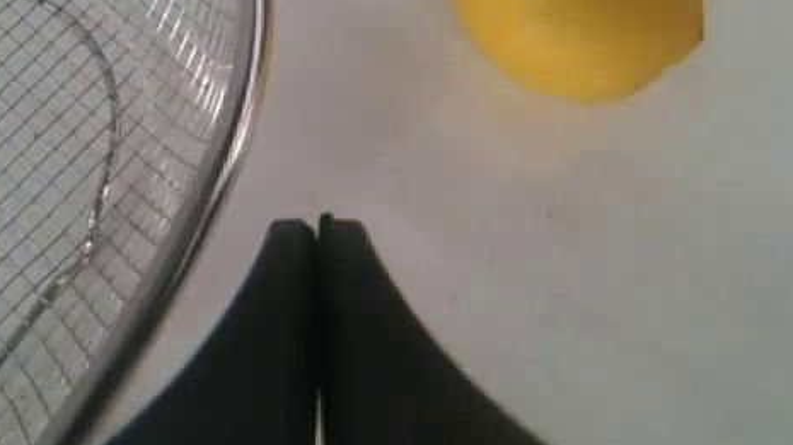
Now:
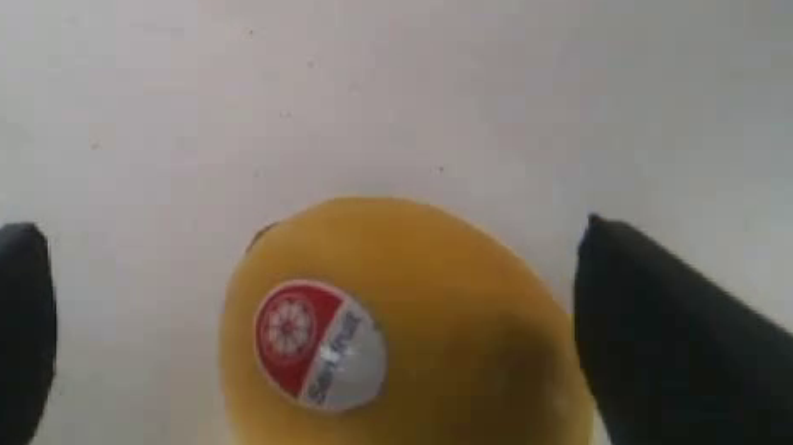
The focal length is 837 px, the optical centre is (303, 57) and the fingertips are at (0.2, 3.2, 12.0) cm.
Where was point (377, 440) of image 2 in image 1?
out of view
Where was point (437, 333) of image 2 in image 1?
out of view
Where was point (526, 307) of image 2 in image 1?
out of view
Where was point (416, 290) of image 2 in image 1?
out of view
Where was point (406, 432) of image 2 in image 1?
out of view
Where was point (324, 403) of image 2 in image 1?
out of view
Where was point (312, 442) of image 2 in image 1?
[517, 2]
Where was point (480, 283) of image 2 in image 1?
out of view
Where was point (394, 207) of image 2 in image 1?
out of view
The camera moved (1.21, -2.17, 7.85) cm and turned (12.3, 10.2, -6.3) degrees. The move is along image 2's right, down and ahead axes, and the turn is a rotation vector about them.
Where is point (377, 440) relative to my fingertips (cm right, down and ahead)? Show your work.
Match in image 1: out of view, so can't triangulate
Estimated depth ≈ 11.7 cm
Right of the camera = (x - centre x) * depth / focal length = (377 - 303) * 11.7 / 837 = 1.0 cm
Down from the camera = (y - centre y) * depth / focal length = (440 - 57) * 11.7 / 837 = 5.4 cm
From the fingertips = (right, down, depth) - fingertips = (1.0, 5.4, 11.7) - (0.2, 3.2, 12.0) = (0.8, 2.2, -0.3) cm
Is that point where the fingertips would close? no
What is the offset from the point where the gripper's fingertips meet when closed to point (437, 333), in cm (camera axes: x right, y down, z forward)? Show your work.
Match in image 1: out of view, so can't triangulate
Estimated depth ≈ 12.3 cm
Right of the camera = (x - centre x) * depth / focal length = (437 - 303) * 12.3 / 837 = 2.0 cm
Down from the camera = (y - centre y) * depth / focal length = (333 - 57) * 12.3 / 837 = 4.1 cm
From the fingertips = (right, down, depth) - fingertips = (2.0, 4.1, 12.3) - (0.2, 3.2, 12.0) = (1.8, 0.9, 0.3) cm
Is that point where the fingertips would close? yes
